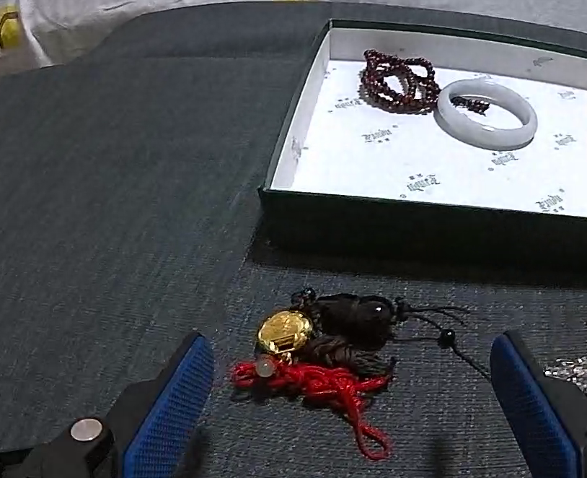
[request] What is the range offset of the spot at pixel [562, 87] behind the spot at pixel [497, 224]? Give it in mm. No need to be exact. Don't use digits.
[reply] one hundred thirty-five millimetres
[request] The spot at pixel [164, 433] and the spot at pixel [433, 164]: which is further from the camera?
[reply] the spot at pixel [433, 164]
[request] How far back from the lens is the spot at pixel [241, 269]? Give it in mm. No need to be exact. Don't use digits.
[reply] one hundred ninety-eight millimetres
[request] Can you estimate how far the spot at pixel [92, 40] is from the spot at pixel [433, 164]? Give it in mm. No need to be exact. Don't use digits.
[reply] six hundred eighteen millimetres
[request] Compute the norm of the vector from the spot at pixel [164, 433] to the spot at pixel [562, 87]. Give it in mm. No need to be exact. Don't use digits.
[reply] three hundred sixty-seven millimetres
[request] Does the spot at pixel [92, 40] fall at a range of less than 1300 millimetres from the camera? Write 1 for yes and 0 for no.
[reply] 1
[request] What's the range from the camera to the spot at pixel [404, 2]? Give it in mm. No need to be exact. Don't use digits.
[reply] four hundred eighty-nine millimetres
